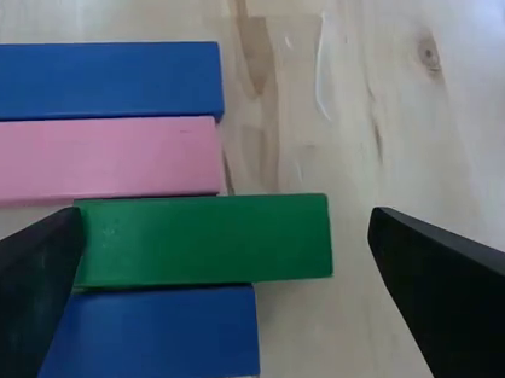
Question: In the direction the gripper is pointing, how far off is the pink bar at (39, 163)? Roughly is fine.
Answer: approximately 1cm

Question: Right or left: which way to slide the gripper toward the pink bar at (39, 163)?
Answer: left

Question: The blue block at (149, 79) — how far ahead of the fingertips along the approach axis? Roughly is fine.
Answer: approximately 3cm

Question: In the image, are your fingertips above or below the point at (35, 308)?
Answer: above

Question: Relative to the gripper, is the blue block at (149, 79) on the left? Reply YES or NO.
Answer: YES

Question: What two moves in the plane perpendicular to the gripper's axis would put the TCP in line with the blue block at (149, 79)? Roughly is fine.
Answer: left by 3cm / up by 4cm

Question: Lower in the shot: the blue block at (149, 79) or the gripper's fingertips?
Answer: the gripper's fingertips

